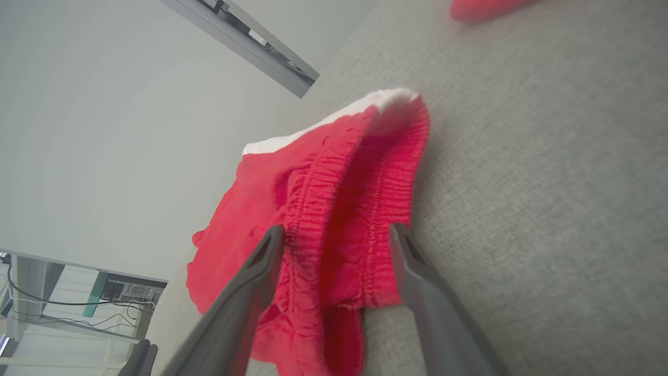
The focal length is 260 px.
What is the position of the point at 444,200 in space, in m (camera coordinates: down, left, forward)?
(0.006, -0.047, 0.107)

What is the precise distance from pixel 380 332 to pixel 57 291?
1423 millimetres

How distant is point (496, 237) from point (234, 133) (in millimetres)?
610

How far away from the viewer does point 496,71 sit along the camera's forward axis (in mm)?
112

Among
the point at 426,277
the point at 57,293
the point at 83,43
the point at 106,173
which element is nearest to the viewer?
the point at 426,277

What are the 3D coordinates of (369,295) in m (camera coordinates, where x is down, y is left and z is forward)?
(0.044, -0.015, 0.103)

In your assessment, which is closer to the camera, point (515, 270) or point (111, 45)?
point (515, 270)

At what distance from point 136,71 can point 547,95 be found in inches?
23.84

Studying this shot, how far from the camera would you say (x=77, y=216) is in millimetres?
615

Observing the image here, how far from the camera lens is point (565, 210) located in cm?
7.6

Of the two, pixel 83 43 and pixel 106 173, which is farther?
pixel 106 173

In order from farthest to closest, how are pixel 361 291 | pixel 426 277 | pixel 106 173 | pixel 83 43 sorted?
1. pixel 106 173
2. pixel 83 43
3. pixel 361 291
4. pixel 426 277

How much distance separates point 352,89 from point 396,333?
187 millimetres

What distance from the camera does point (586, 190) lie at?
0.242 ft

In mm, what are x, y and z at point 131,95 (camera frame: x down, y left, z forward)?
(-177, 392, 487)

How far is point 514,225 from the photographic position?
85 millimetres

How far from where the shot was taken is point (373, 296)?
103 mm

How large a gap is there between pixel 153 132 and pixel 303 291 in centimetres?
61.4

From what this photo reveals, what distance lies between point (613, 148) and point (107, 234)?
3.037ft

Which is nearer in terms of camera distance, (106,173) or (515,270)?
(515,270)

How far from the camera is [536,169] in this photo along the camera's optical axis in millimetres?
86

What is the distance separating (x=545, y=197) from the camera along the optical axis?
0.08 metres

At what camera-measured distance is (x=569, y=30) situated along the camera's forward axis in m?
0.09
